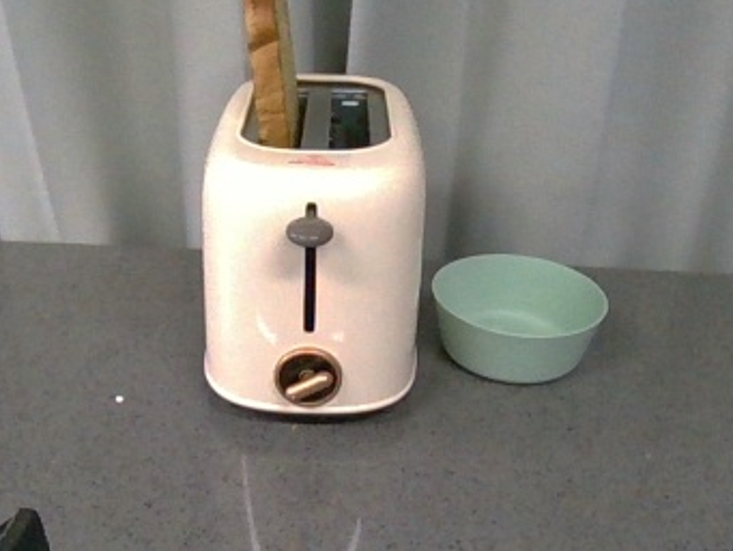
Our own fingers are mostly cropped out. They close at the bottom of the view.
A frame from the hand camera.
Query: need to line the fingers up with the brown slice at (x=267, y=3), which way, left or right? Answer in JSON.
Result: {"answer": "left"}
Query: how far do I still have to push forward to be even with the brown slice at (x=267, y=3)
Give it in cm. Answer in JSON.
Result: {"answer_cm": 44.5}
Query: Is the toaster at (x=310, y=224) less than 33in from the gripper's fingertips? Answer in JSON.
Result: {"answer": true}
